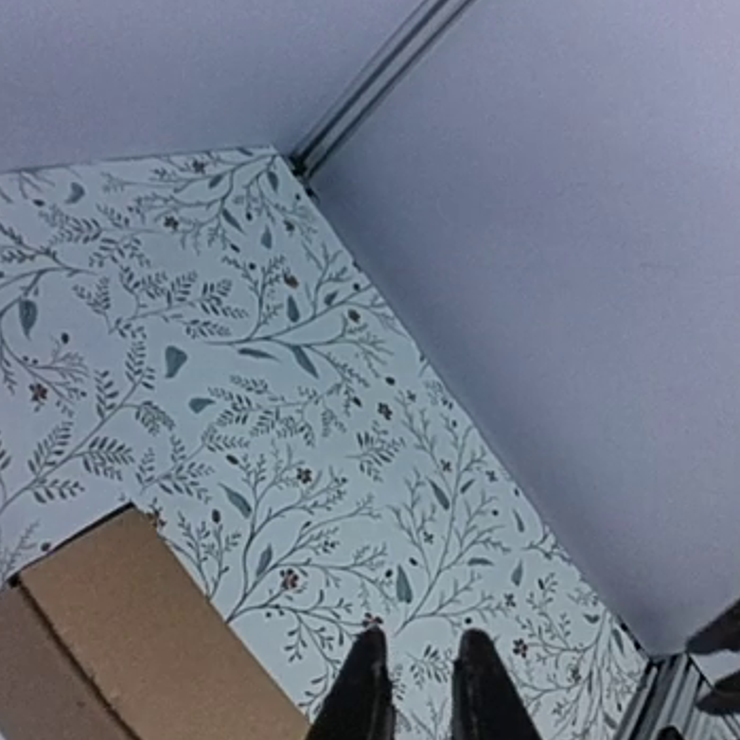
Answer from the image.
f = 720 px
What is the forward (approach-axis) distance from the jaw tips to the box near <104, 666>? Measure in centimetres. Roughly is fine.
6 cm more.
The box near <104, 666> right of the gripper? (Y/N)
N
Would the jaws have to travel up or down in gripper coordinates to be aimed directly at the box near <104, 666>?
Move down.
